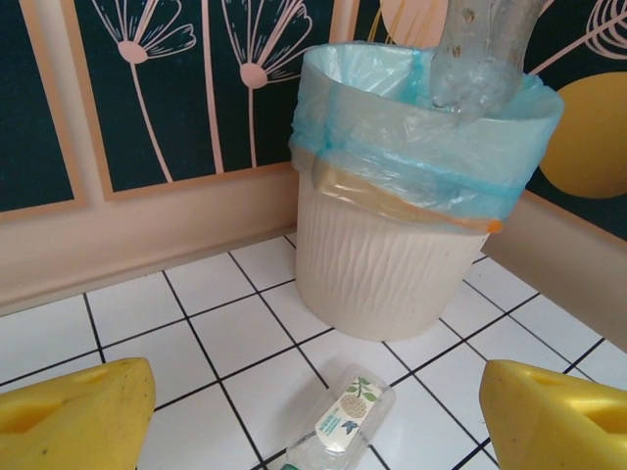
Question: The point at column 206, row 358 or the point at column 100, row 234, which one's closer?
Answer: the point at column 206, row 358

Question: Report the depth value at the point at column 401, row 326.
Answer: 46.6 centimetres

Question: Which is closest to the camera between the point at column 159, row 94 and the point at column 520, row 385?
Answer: the point at column 520, row 385

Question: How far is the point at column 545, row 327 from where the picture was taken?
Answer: 54.7 centimetres

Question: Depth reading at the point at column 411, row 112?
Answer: 29.7 centimetres

